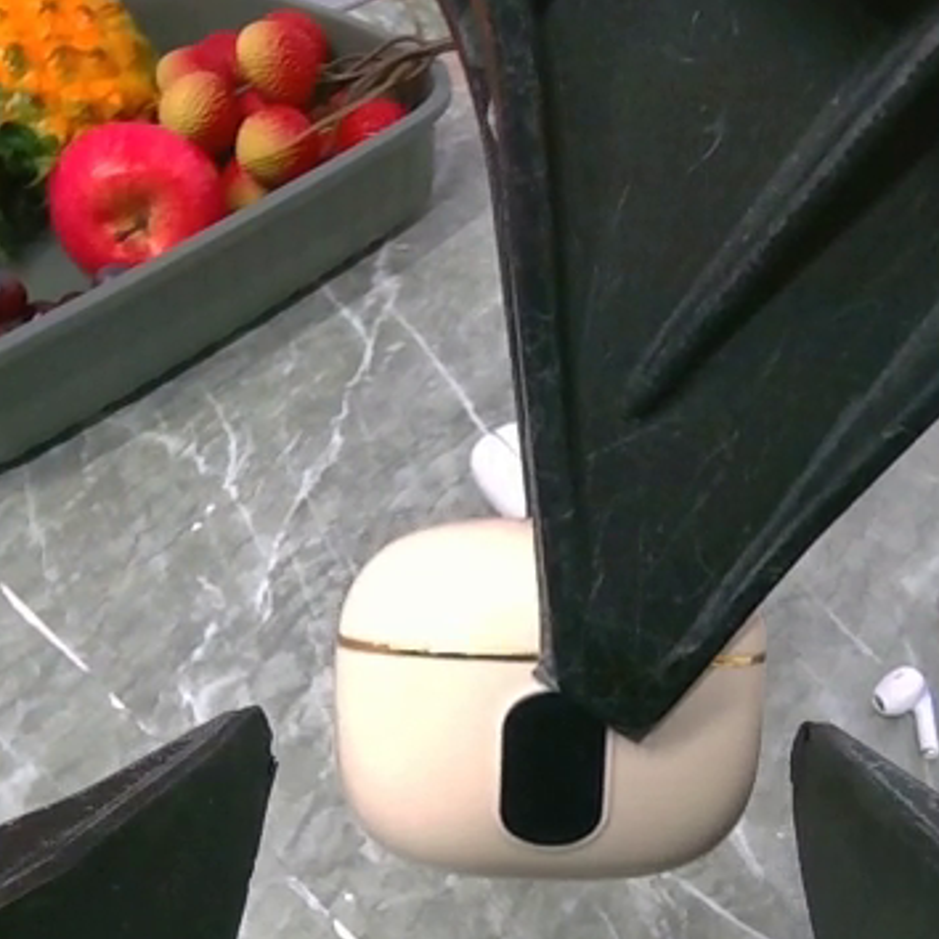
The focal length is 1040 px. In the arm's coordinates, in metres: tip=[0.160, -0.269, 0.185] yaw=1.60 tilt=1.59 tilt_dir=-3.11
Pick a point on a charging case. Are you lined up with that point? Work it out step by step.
Charging case: at (436, 701)
Where the gripper would land if lowered vertically: (531, 742)
Error right in the image ≈ -0.009 m
Error up in the image ≈ -0.014 m (as if seen from straight overhead; perspective puts the point's pixel above the landing spot)
Image right, in the arm's axes = (cos(yaw), sin(yaw)) = (cos(1.60), sin(1.60)) = (-0.029, 1.000)
Image up, in the arm's axes = (-sin(yaw), cos(yaw)) = (-1.000, -0.029)
Move = error right * image right + error up * image up = -0.009 * (-0.029, 1.000) + (-0.014) * (-1.000, -0.029) = (0.014, -0.009) m
Goal = tip + move = (0.160, -0.269) + (0.014, -0.009) = (0.174, -0.278) m
Length of the move = sqrt(0.014^2 + (-0.009)^2) = 0.017 m
Lined up (within 0.02 m)? 0.017 < 0.02, so yes
